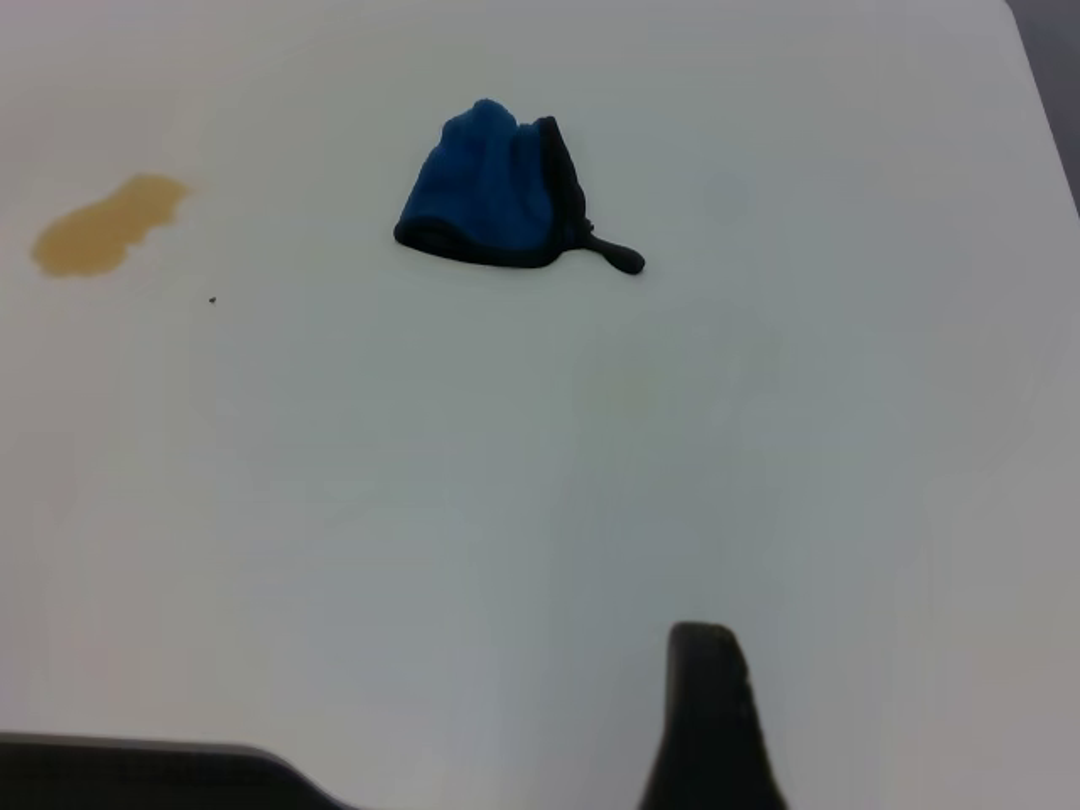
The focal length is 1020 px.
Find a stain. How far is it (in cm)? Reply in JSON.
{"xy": [88, 243], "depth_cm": 60.8}
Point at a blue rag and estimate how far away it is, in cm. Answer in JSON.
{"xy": [496, 198], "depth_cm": 62.0}
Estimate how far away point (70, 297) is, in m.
0.586
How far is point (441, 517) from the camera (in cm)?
52.0
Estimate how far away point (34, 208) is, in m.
0.621
